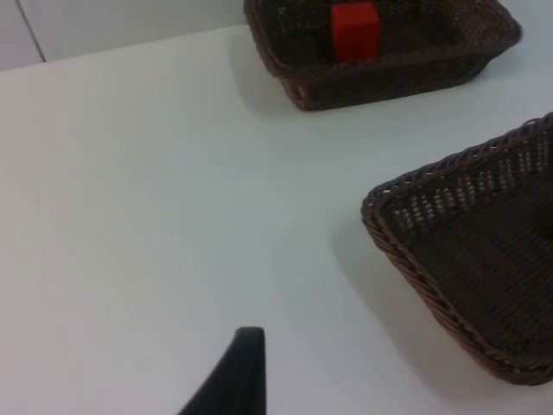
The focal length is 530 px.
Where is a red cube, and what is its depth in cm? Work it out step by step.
Location: (354, 29)
Edge pixels: (331, 33), (379, 31)
Size in pixels = sqrt((379 - 331)^2 + (33 - 31)^2) = 48 px
True size ≈ 5.6 cm
Distance from the camera = focal length * true size / size in pixels = 530 * 5.6 / 48 = 61.8 cm
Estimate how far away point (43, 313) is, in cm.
45.7
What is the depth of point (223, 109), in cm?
63.0
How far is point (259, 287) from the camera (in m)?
0.47
